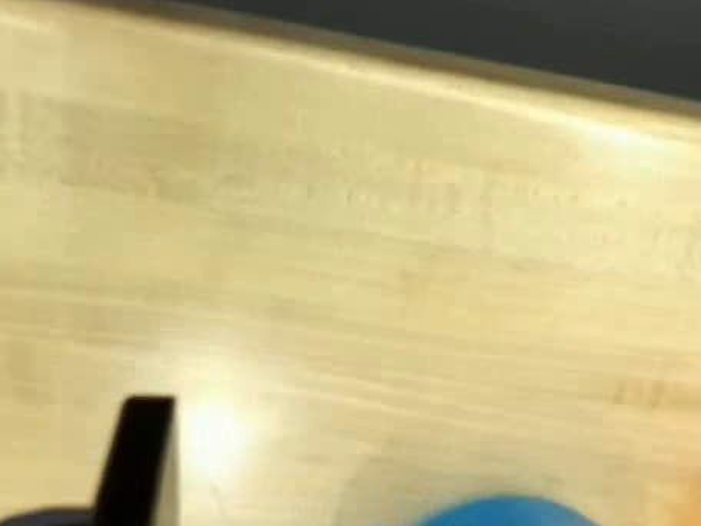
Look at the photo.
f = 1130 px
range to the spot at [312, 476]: 39 cm
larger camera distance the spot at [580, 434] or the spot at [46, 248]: The spot at [580, 434]
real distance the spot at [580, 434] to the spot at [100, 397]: 17 cm
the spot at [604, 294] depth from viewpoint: 38 cm
